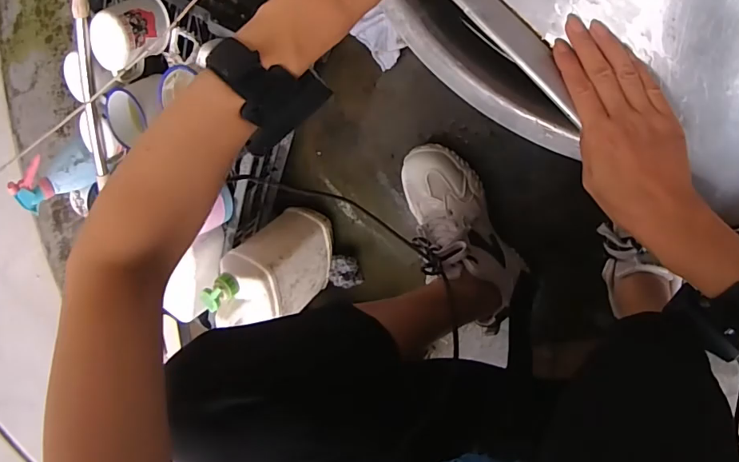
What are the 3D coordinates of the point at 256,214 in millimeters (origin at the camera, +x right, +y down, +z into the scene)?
(-174, -22, 744)

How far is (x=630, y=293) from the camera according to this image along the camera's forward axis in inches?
16.10

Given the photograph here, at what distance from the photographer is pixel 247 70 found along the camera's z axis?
25.7 cm

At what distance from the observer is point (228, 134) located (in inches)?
10.50

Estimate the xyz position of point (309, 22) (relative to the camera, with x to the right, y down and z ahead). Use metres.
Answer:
(-0.038, -0.121, 0.270)

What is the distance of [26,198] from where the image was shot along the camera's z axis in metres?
0.58

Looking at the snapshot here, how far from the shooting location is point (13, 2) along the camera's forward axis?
52.5 centimetres

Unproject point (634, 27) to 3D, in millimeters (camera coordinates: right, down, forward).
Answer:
(199, -150, 308)

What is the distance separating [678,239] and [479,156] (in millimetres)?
337

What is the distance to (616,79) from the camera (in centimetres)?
30.9

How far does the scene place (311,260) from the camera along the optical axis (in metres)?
0.73

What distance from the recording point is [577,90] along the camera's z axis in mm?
325

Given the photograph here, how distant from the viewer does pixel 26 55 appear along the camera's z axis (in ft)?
1.94
